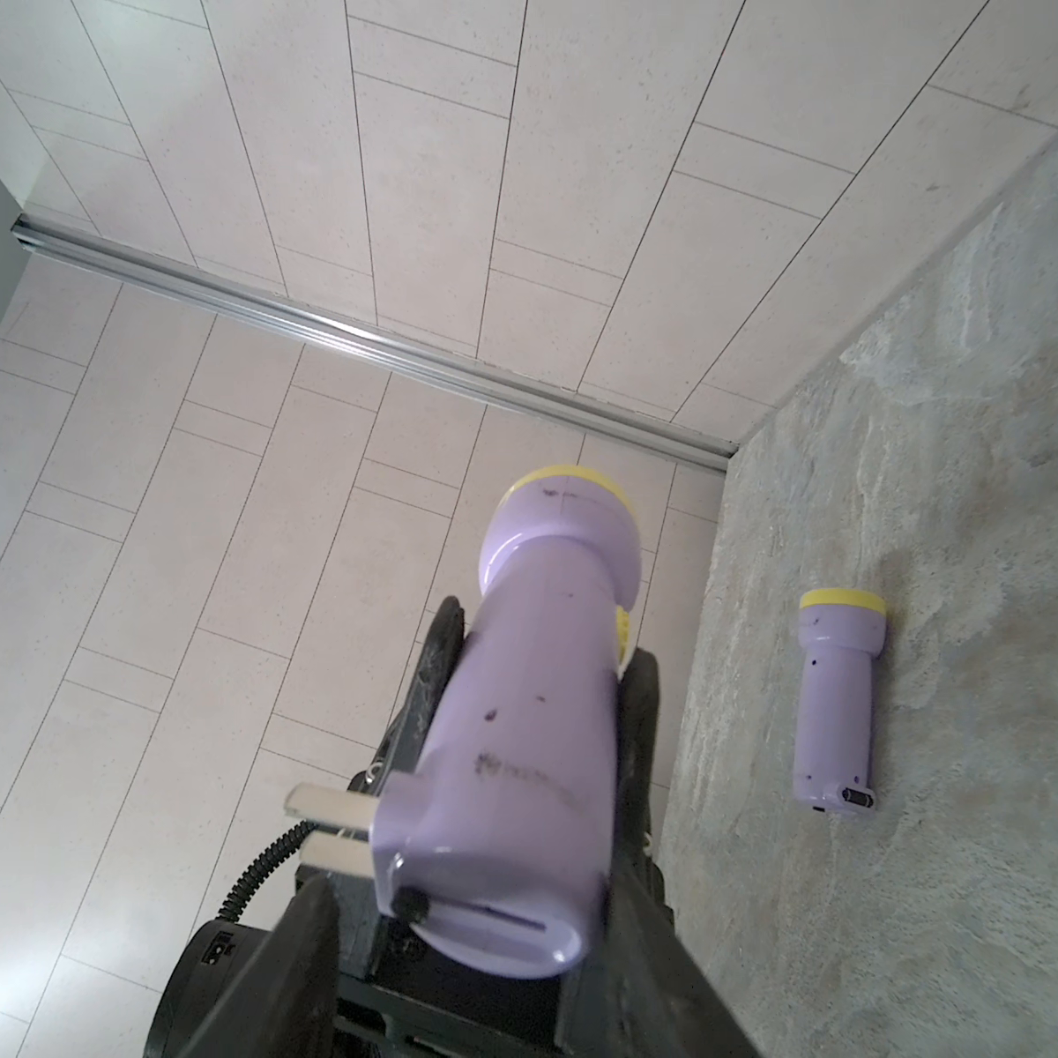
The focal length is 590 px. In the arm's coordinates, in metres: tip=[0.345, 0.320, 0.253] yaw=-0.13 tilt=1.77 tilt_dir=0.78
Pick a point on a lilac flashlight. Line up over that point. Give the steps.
Lilac flashlight: at (843, 619)
Where the gripper would land: (491, 910)
Error right in the image ≈ 0.144 m
Error up in the image ≈ 0.256 m
Image right, in the arm's axes = (cos(yaw), sin(yaw)) = (cos(-0.13), sin(-0.13)) = (0.992, -0.130)
Image up, in the arm's axes = (-sin(yaw), cos(yaw)) = (0.130, 0.992)
Move = error right * image right + error up * image up = 0.144 * (0.992, -0.130) + 0.256 * (0.130, 0.992) = (0.176, 0.235) m
New position = tip + move = (0.345, 0.320) + (0.176, 0.235) = (0.521, 0.555) m
Distance to move = sqrt(0.176^2 + 0.235^2) = 0.294 m
Lined up before moving (within 0.02 m)? 0.294 >= 0.02, so no
